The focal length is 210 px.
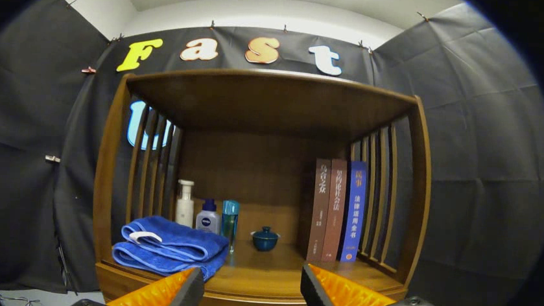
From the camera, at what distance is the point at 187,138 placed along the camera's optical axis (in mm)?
637

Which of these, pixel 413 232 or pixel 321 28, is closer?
pixel 413 232

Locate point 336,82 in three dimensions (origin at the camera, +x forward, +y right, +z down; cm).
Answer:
(31.3, 10.3, -13.1)

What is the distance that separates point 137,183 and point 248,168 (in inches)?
12.62

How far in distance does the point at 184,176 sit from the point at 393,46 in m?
1.489

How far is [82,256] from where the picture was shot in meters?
0.724

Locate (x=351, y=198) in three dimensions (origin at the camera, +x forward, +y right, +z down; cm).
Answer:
(44.4, 18.1, 11.2)

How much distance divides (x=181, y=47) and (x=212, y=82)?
1.127m

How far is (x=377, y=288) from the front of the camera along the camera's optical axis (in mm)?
246

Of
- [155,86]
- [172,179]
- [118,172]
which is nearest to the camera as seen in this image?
[155,86]

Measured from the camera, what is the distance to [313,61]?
3.851ft

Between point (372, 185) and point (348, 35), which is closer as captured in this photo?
point (372, 185)

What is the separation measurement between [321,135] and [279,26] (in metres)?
1.207

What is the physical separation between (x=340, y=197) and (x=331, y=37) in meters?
1.404

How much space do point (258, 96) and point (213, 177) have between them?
0.342m

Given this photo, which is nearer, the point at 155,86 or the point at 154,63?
the point at 155,86

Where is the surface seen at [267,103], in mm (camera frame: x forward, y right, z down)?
(415, -8, -114)

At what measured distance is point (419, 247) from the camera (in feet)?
0.816

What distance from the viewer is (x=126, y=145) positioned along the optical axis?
912mm

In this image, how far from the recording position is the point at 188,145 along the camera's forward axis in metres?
0.631

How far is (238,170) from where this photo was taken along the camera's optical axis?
0.622 m

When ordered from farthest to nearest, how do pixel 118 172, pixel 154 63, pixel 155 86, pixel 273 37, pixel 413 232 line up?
1. pixel 273 37
2. pixel 154 63
3. pixel 118 172
4. pixel 155 86
5. pixel 413 232

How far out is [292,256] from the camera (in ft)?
1.457
